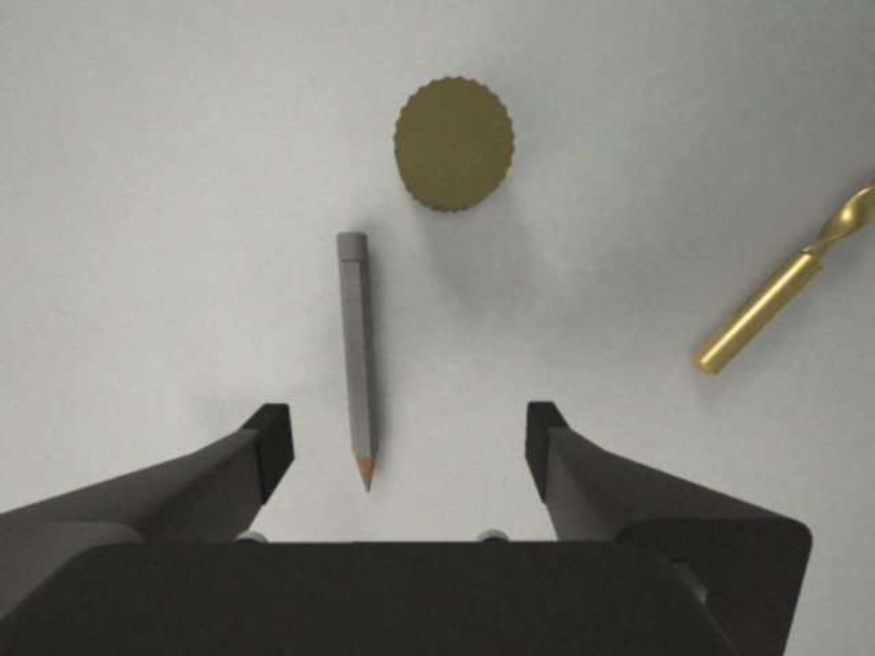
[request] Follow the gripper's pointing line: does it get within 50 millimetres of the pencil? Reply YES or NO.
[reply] YES.
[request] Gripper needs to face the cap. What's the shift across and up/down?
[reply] Needs 13 millimetres right and 82 millimetres up to point at the cap.
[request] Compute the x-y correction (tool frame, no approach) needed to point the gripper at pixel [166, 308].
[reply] That's 83 millimetres left and 33 millimetres up.
